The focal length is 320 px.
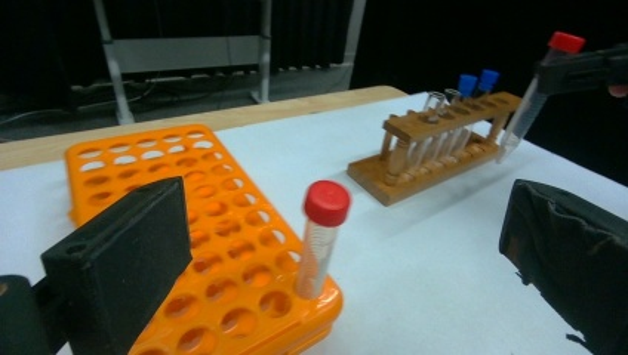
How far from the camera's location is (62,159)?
36.0 centimetres

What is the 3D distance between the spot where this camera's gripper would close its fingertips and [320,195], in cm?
3.0

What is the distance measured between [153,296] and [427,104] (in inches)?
12.01

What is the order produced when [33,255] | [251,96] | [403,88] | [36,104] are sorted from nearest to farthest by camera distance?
1. [33,255]
2. [403,88]
3. [36,104]
4. [251,96]

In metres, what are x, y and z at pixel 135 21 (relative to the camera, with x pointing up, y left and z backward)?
(0.790, 0.897, -1.608)

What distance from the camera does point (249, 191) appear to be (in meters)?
0.257

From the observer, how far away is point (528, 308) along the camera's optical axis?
25.7 cm

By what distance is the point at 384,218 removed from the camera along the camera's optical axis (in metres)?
0.324

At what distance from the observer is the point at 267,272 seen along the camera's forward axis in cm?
20.0

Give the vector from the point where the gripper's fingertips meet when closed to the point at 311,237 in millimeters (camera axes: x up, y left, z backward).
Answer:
(-22, 11, -40)

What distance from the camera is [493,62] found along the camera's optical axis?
98.5 cm

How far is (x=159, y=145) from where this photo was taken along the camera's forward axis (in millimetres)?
294

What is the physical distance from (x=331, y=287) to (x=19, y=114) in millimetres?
2011

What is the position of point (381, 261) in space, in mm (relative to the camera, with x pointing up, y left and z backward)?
(-73, -59, -278)

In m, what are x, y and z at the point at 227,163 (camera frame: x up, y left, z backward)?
(0.012, 0.076, -0.284)

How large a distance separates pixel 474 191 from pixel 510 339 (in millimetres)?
189

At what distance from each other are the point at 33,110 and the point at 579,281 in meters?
2.095

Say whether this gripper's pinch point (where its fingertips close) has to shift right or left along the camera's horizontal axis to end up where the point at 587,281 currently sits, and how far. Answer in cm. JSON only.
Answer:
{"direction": "right", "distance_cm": 4.3}

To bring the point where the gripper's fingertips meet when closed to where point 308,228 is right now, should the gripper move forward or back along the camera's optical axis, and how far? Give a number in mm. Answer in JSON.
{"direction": "forward", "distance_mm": 38}

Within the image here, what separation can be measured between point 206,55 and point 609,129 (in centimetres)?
161.6

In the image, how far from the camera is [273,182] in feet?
1.144

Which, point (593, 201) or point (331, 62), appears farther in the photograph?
point (331, 62)

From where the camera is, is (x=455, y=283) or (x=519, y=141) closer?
(x=455, y=283)

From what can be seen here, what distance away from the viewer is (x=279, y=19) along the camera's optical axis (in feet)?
7.179

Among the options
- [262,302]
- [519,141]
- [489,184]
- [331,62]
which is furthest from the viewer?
[331,62]

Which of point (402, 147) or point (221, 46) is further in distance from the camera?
point (221, 46)

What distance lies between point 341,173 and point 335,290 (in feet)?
0.661
